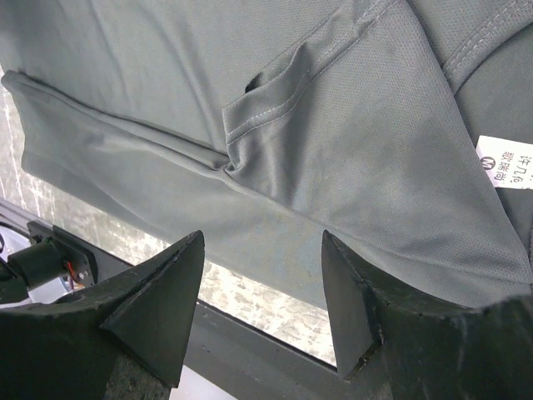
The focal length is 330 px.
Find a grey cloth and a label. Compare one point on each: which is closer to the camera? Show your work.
Grey cloth: pixel (345, 139), depth ≈ 19.7 cm
Label: pixel (505, 158), depth ≈ 15.6 cm
Comparison: 15.6 < 19.7
Closer: label
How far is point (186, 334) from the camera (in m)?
0.119
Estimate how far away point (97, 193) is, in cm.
40.2
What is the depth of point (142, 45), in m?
0.265
